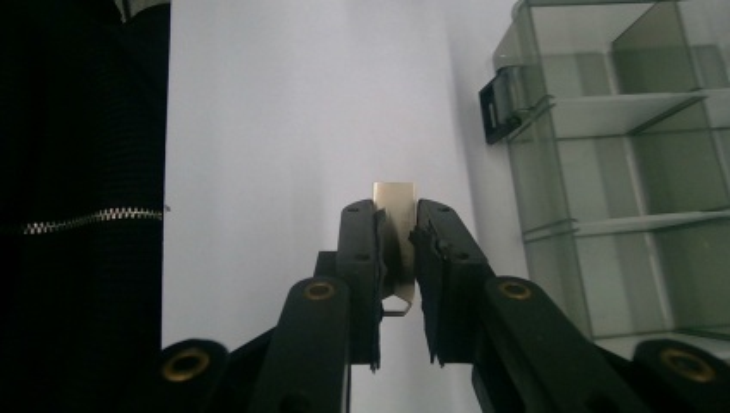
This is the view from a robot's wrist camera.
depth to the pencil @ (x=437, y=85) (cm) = Pencil not found
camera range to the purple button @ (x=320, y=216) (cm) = Not in frame
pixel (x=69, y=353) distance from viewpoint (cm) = 16.2
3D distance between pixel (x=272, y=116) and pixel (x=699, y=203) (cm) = 18.7
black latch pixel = (x=498, y=104)
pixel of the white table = (x=284, y=129)
